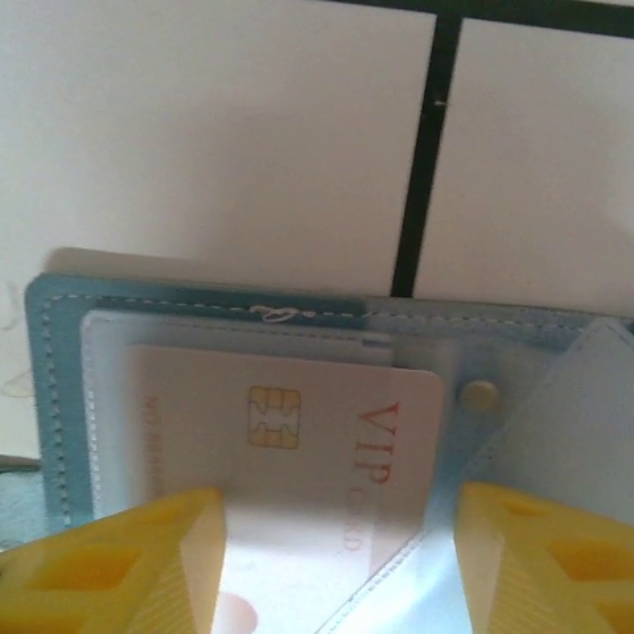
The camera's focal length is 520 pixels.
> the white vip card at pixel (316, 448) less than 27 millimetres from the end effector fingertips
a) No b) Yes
b)
